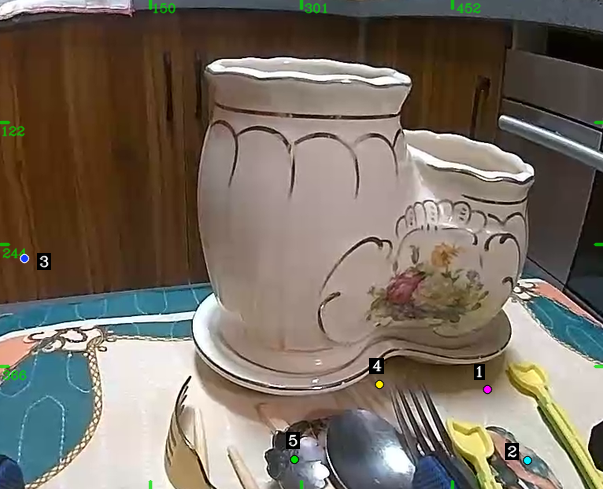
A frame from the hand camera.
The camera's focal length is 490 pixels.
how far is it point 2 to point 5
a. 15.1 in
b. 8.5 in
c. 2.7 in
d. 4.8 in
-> d
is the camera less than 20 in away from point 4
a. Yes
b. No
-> a
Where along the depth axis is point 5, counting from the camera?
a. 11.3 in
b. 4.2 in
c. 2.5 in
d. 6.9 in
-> d
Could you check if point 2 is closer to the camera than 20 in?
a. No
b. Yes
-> b
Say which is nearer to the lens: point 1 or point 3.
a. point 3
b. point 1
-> b
